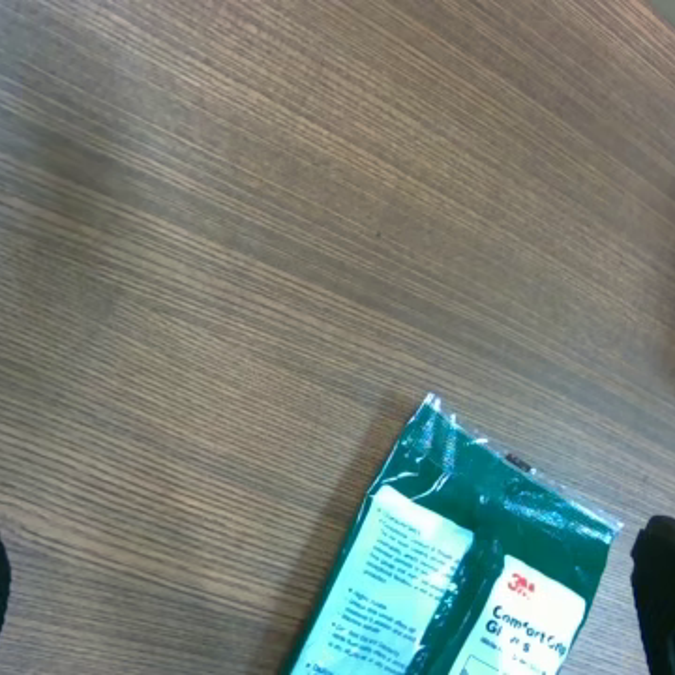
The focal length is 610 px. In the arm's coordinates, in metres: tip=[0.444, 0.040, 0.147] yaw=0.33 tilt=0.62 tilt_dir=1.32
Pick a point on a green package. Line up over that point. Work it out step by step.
Green package: at (465, 574)
Where the gripper would land: (174, 444)
Error right in the image ≈ 0.128 m
Error up in the image ≈ -0.062 m
Image right, in the arm's axes = (cos(yaw), sin(yaw)) = (cos(0.33), sin(0.33)) = (0.946, 0.324)
Image up, in the arm's axes = (-sin(yaw), cos(yaw)) = (-0.324, 0.946)
Move = error right · image right + error up · image up = 0.128 · (0.946, 0.324) + (-0.062) · (-0.324, 0.946) = (0.141, -0.017) m
Goal = tip + move = (0.444, 0.040) + (0.141, -0.017) = (0.585, 0.023) m
Length of the move = √(0.141² + (-0.017)²) = 0.142 m
Lined up before the move (within 0.02 m)? 0.142 ≥ 0.02, so no
